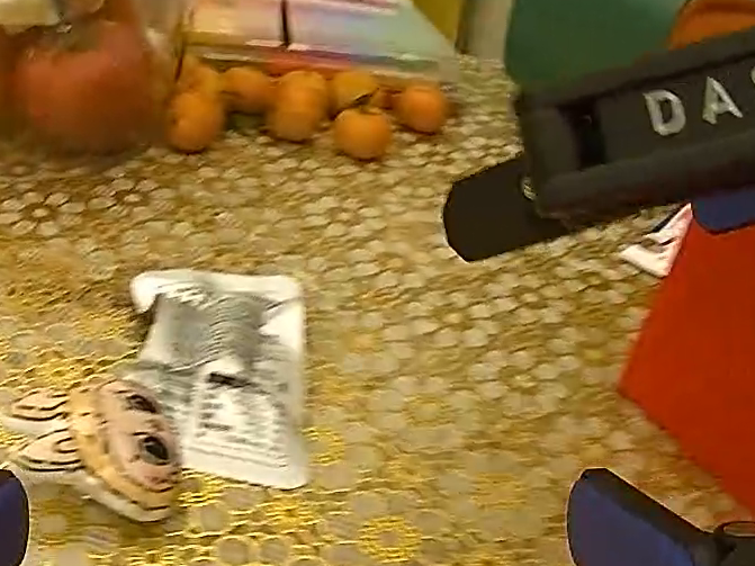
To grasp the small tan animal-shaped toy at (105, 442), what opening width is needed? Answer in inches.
2.2 in

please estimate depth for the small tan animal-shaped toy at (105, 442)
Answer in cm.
24.5 cm

